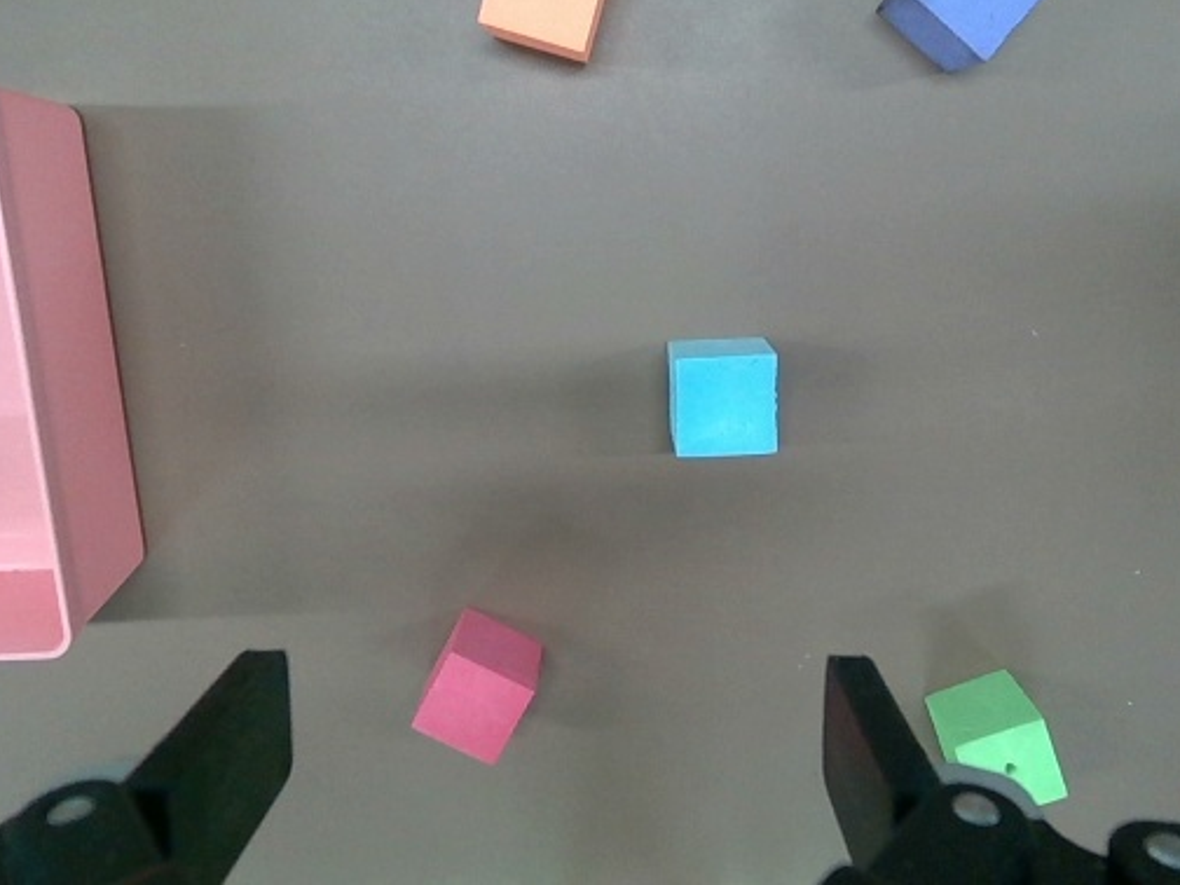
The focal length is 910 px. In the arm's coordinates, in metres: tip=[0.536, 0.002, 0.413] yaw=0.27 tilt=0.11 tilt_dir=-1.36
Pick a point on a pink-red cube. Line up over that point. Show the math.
Pink-red cube: pixel (483, 680)
Where the gripper would land: (606, 297)
Gap right in the picture ≈ -0.079 m
Gap up in the picture ≈ -0.226 m
Picture right, in the arm's axes = (cos(yaw), sin(yaw)) = (cos(0.27), sin(0.27)) = (0.964, 0.267)
Picture up, in the arm's axes = (-sin(yaw), cos(yaw)) = (-0.267, 0.964)
Move = gap right × picture right + gap up × picture up = -0.079 × (0.964, 0.267) + (-0.226) × (-0.267, 0.964) = (-0.016, -0.239) m
Target = tip + move = (0.536, 0.002) + (-0.016, -0.239) = (0.520, -0.237) m
Distance to move = √((-0.016)² + (-0.239)²) = 0.240 m
Lined up already (within 0.02 m)? 0.240 ≥ 0.02, so no
